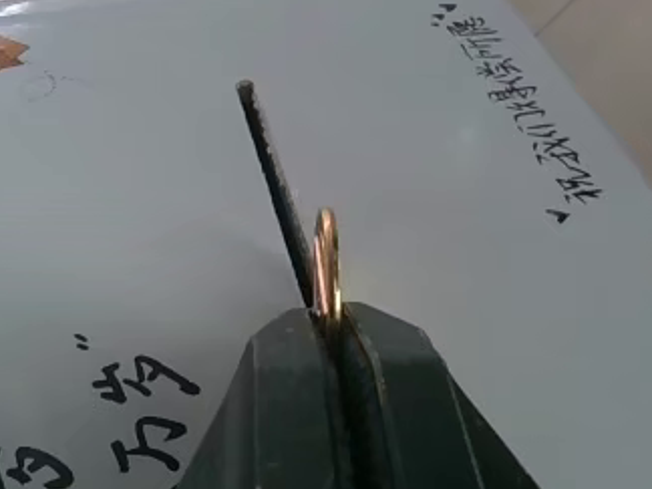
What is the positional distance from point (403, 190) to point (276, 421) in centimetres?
6.5

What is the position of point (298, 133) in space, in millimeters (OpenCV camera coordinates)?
(-5, -19, 136)

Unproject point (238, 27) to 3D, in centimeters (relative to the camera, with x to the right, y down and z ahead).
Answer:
(-1.7, -4.2, 15.6)

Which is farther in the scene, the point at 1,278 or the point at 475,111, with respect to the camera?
the point at 475,111

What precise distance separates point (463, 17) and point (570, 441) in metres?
0.095

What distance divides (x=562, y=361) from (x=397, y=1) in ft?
0.290

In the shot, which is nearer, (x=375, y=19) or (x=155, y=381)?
(x=155, y=381)

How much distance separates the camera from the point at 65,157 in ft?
0.413

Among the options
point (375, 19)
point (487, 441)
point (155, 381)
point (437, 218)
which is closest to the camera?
point (487, 441)

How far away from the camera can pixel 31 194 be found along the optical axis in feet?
0.392

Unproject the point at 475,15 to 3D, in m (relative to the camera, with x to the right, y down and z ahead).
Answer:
(0.030, -0.047, 0.168)

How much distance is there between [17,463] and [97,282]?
2.9cm

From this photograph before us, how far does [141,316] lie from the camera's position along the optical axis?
10.6 cm

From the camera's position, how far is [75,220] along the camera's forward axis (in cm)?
11.7

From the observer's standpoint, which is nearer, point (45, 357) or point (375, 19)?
point (45, 357)

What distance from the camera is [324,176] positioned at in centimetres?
12.9

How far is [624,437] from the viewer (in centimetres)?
10.6

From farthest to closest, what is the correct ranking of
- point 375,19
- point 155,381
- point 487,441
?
point 375,19, point 155,381, point 487,441

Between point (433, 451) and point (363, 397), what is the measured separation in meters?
0.012

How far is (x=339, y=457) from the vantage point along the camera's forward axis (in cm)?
6.9

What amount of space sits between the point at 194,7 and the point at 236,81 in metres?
0.026

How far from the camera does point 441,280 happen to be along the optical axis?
0.118 metres

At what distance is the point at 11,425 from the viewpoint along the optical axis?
9.1 centimetres
